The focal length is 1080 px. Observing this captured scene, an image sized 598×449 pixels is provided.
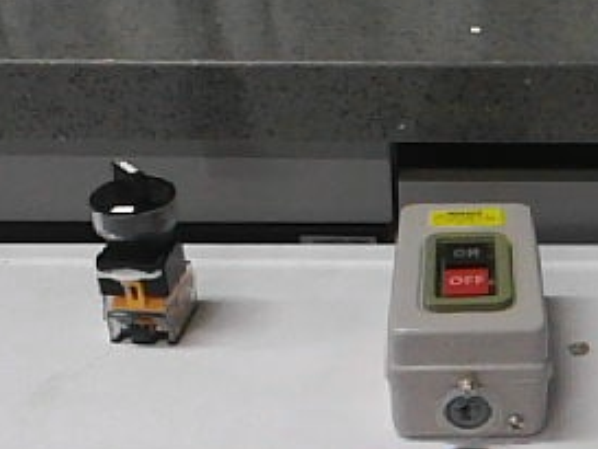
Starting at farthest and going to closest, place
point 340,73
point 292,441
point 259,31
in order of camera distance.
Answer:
point 259,31 → point 340,73 → point 292,441

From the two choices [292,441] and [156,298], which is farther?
[156,298]

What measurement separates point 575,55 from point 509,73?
33 millimetres

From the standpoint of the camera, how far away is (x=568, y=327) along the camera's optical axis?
451mm

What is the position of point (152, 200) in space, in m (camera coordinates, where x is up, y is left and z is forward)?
(0.010, 0.058, 0.444)

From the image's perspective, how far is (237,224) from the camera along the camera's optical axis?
1.788ft

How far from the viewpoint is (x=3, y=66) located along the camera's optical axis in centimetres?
51.1

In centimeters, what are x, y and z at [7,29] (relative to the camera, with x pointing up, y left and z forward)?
(9.6, 14.2, 56.0)

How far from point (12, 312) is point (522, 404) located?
0.241m

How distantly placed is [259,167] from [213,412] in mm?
146

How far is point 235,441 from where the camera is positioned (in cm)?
40.4

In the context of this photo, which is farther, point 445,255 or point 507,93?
point 507,93

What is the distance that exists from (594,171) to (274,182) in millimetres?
154

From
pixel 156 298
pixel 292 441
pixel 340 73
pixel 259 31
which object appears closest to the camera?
pixel 292 441

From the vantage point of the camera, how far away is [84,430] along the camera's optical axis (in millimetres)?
417

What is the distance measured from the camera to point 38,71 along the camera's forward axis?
20.02 inches

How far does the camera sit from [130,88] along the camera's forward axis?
50.6 cm

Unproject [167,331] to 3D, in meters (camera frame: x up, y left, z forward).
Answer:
(-0.045, 0.054, 0.461)

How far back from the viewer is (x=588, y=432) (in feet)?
1.272

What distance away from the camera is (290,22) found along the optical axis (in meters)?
0.547

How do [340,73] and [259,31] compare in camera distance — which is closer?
[340,73]

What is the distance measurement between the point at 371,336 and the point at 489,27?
169 millimetres

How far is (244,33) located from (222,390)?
0.186 m
